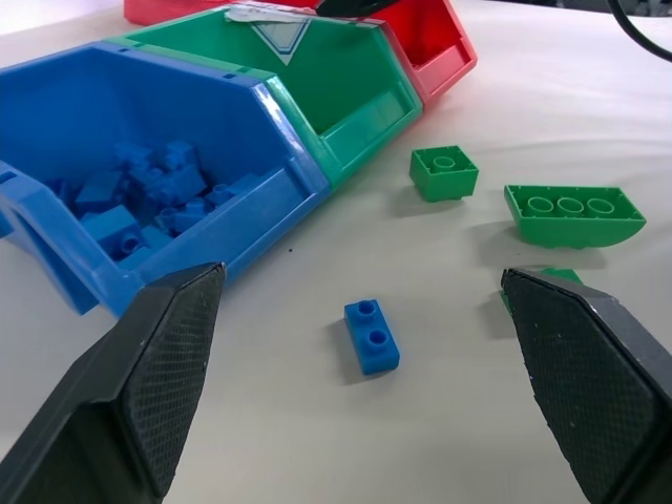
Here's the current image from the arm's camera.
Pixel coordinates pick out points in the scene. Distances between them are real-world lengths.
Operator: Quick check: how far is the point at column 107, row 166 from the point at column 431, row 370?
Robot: about 0.230 m
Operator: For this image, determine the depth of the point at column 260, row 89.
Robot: about 0.199 m
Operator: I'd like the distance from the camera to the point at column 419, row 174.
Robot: about 0.260 m
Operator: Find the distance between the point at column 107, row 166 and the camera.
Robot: about 0.261 m
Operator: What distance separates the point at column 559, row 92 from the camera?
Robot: about 0.383 m
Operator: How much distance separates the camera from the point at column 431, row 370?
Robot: about 0.171 m
